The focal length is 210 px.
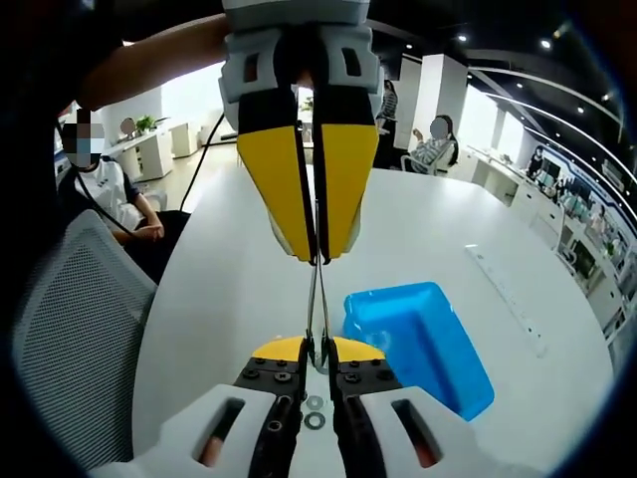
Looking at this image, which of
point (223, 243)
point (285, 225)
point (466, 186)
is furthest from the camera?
point (466, 186)

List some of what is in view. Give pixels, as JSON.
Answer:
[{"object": "thin tweezers", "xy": [316, 300]}]

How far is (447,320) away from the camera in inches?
7.74

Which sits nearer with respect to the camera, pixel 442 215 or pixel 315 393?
pixel 315 393

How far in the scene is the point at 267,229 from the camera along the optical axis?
0.369m

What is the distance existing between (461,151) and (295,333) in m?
3.450

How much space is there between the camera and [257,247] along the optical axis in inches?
12.92

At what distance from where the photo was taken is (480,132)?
3.276m

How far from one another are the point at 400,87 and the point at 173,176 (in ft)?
13.873

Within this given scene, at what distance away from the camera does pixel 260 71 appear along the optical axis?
6.5cm

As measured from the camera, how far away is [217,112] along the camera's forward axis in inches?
124.87

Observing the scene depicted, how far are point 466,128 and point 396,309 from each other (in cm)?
499.5

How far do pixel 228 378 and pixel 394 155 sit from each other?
2.457 meters

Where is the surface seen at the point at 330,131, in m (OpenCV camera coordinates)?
(0.004, -0.038, 0.064)

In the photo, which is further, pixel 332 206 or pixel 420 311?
pixel 420 311

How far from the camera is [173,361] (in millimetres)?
163

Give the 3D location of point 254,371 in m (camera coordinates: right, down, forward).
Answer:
(-0.026, 0.050, 0.068)

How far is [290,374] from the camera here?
2.71 inches
